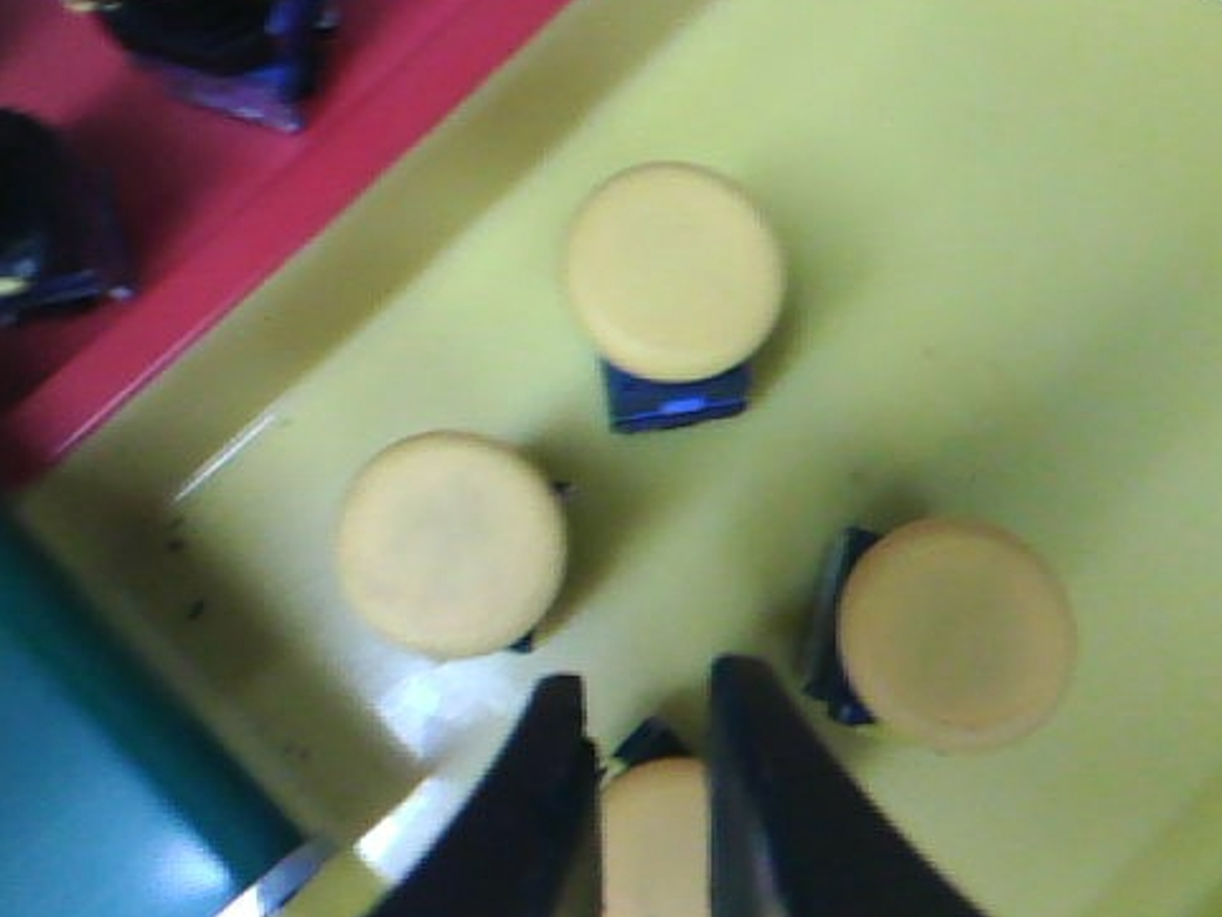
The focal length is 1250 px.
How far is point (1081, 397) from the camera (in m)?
0.284
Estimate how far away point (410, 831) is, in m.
0.271
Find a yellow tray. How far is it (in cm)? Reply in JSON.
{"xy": [1126, 267], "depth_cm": 28.9}
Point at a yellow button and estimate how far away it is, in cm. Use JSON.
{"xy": [677, 267], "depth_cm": 21.3}
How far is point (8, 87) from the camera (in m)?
0.294
